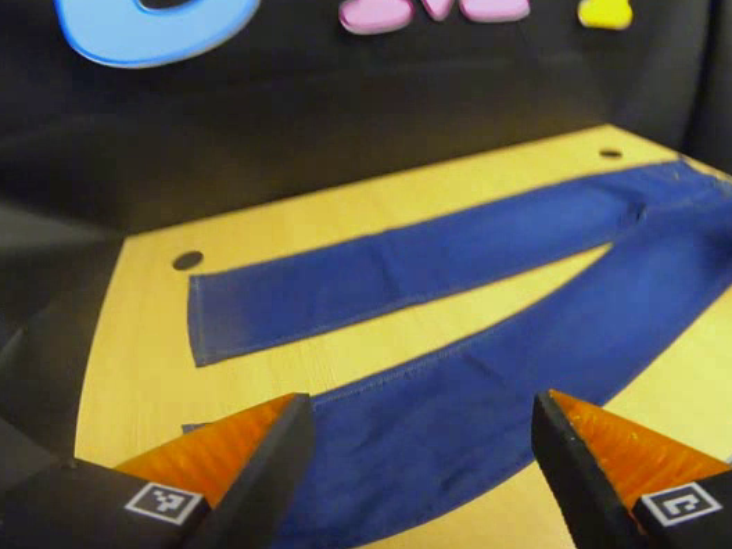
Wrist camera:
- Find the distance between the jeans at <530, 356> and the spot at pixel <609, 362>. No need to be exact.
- about 84 millimetres
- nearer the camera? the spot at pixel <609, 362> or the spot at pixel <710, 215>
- the spot at pixel <609, 362>
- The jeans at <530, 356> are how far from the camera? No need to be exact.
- about 429 millimetres
